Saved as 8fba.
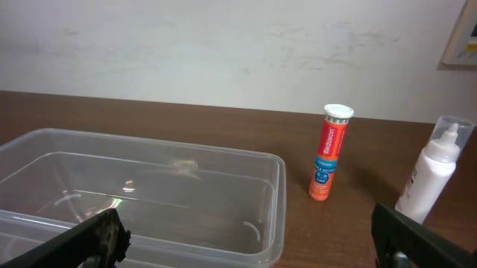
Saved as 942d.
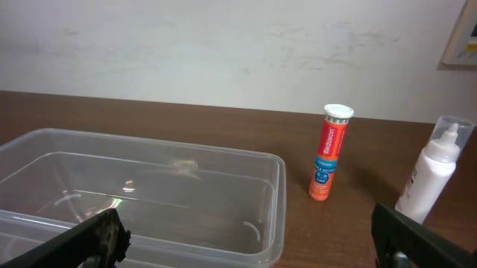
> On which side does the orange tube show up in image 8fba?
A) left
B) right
B
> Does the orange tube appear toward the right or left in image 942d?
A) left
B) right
B
